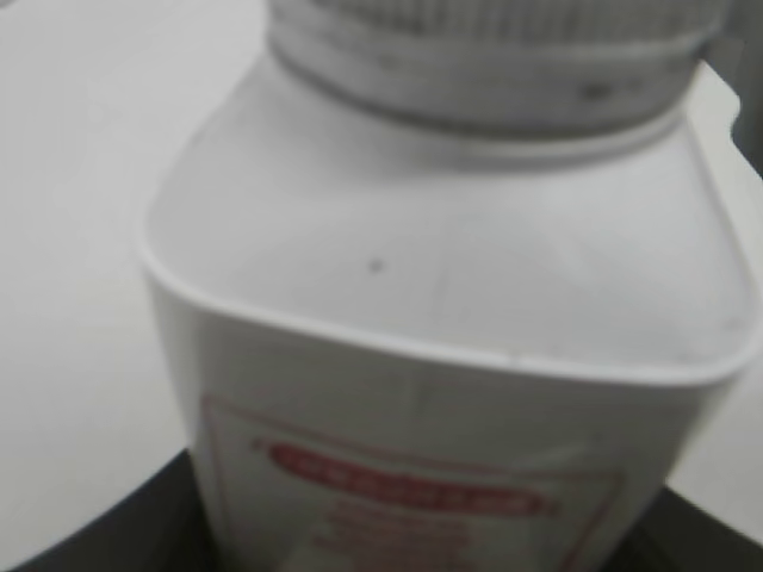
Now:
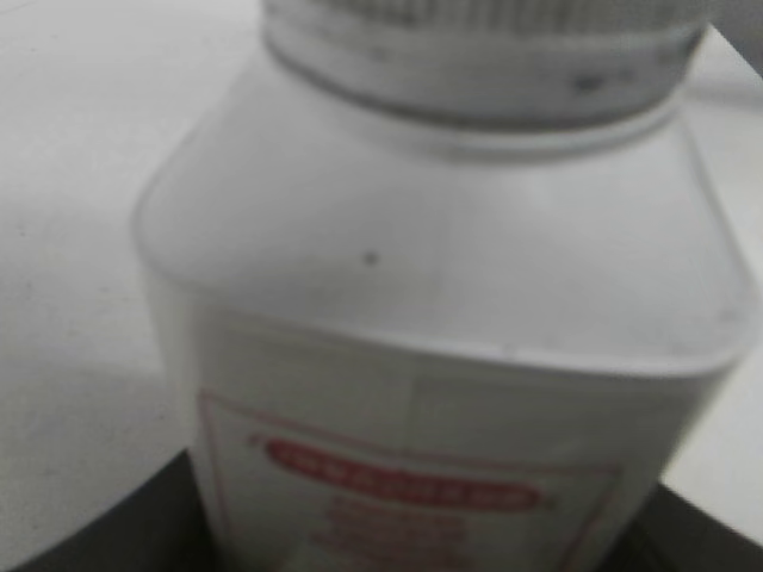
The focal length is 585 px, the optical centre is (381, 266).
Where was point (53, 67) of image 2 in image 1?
[111, 122]
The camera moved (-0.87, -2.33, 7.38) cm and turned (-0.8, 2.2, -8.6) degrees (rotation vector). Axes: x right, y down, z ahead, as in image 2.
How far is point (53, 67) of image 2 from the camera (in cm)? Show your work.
Same point in image 1: (111, 122)
Lens distortion: small
Without the rotation = (111, 122) rotated by (0.8, -2.2, 8.6) degrees = (108, 69)
Parallax in x = 108 - 53 = 55 px
Pixels from centre = 108 - 381 = -273 px
Depth = (focal length × move right - pixels from centre × move ahead) / parallax = (585 × (-0.87) - (-273) × 7.38) / 55 = (-508.95 - (-2014.74)) / 55 = 1505.79 / 55 = 27.4 cm
